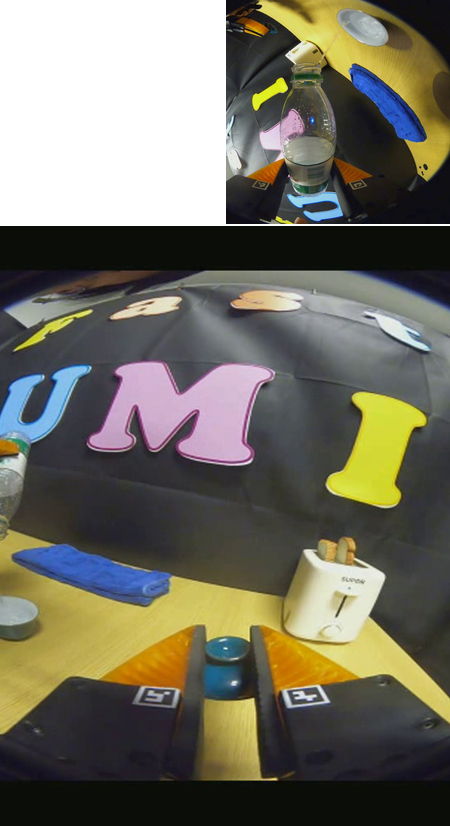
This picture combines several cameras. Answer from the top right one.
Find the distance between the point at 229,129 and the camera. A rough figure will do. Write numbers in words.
four hundred seventy-five millimetres

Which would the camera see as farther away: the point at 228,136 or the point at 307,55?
the point at 228,136

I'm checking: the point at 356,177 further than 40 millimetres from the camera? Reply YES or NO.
YES

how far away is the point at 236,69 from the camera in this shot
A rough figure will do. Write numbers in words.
three hundred eighty-five millimetres

